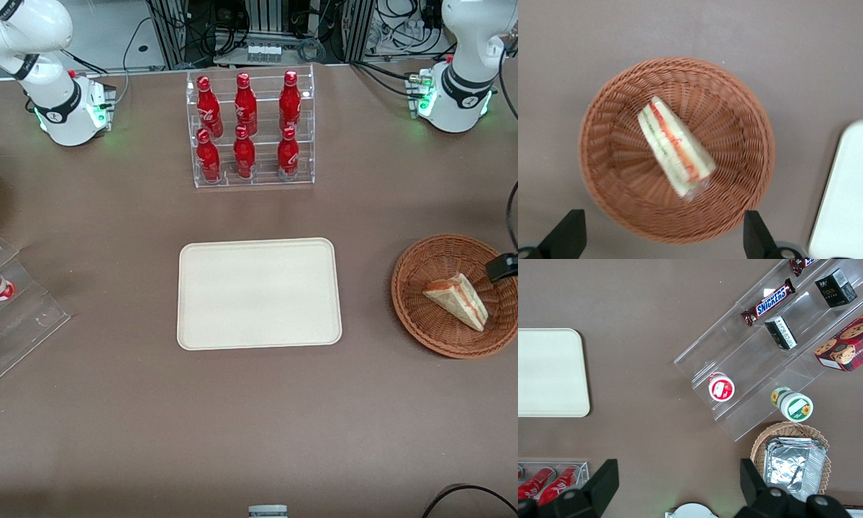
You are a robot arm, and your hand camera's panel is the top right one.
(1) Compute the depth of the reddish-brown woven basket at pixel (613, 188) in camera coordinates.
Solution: 0.44 m.
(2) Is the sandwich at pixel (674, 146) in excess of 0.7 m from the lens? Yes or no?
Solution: No.
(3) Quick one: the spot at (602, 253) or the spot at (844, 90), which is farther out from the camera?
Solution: The spot at (602, 253).
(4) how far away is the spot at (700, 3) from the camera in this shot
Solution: 0.40 m.
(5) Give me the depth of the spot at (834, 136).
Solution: 0.45 m.
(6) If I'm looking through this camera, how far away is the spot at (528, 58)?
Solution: 0.42 m.
